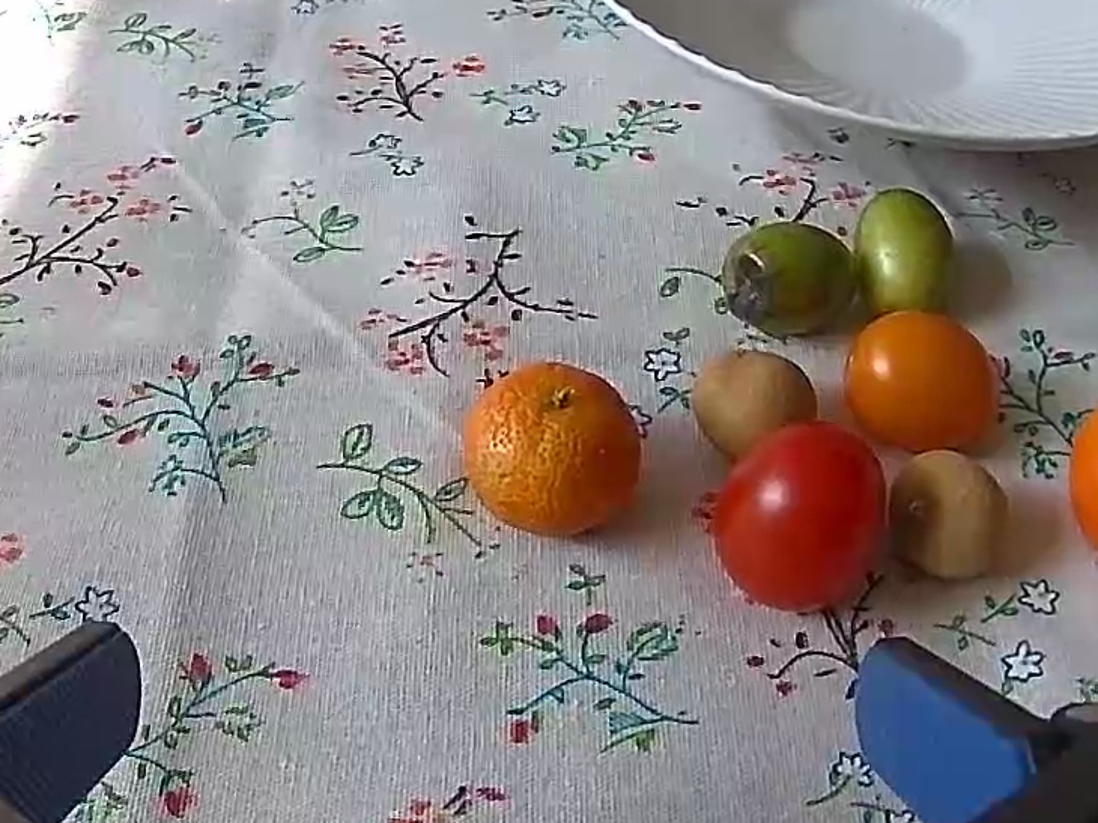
A person stands in front of the camera, facing it. Which of their hands, right or left, is farther from the smooth orange fruit at pixel (921, 381)?

right

If the photo were rotated 180 degrees, would the mandarin at pixel (552, 449) be to the left or right of the red tomato at pixel (800, 516)?

right

If a crop box centered on the smooth orange fruit at pixel (921, 381) were slid until it was centered on the mandarin at pixel (552, 449), would it slide right or left?

left

